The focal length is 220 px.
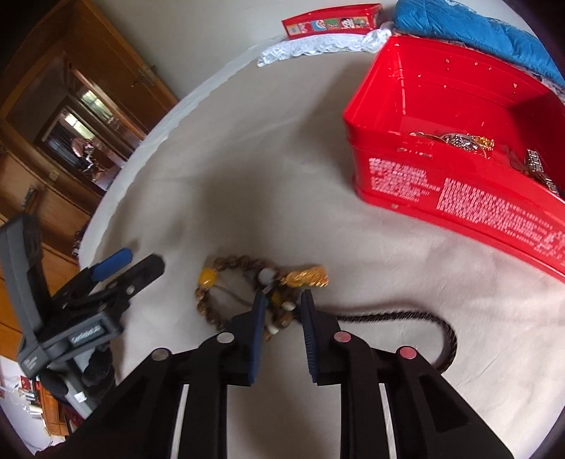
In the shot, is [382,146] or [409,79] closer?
[382,146]

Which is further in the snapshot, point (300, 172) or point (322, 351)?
point (300, 172)

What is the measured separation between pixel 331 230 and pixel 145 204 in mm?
277

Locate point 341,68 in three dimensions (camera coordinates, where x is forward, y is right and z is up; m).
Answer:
(0.268, 0.093, 0.258)

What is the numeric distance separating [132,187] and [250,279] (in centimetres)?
35.2

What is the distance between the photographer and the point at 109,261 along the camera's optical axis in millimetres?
183

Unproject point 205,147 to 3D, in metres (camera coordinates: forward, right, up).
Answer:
(0.280, -0.109, 0.118)

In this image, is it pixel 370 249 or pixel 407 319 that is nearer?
pixel 407 319

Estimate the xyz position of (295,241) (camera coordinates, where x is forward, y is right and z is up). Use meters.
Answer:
(0.155, 0.010, -0.008)

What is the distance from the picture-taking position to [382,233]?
0.438 feet

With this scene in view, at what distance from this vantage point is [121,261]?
196mm

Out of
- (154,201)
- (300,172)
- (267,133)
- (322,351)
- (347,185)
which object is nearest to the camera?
(322,351)

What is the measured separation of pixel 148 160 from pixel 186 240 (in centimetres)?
29.1

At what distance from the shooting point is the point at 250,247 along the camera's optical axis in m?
0.17

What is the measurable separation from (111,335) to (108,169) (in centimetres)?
455.3

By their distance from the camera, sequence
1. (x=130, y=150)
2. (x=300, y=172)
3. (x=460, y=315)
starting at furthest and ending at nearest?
1. (x=130, y=150)
2. (x=300, y=172)
3. (x=460, y=315)

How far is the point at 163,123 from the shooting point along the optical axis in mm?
475

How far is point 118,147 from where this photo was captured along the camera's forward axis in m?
2.83

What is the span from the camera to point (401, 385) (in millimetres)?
48

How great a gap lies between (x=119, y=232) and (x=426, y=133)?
0.43 metres

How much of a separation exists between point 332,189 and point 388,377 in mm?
137

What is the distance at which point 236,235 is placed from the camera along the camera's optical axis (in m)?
0.18

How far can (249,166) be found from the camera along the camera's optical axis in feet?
0.71
